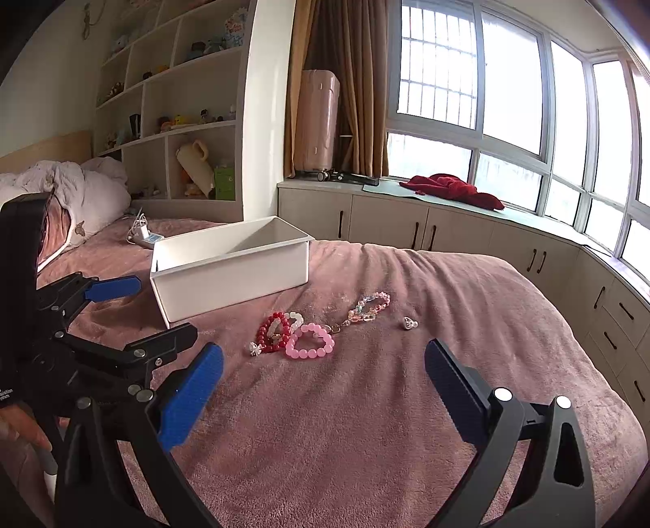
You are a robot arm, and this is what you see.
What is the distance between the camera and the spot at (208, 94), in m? around 0.782 metres
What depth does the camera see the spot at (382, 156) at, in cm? around 146.3 centimetres
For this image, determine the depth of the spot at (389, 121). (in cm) around 138.8 centimetres
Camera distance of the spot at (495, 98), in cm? around 114.3 centimetres
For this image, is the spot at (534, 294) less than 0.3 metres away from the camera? no
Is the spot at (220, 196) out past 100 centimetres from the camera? no
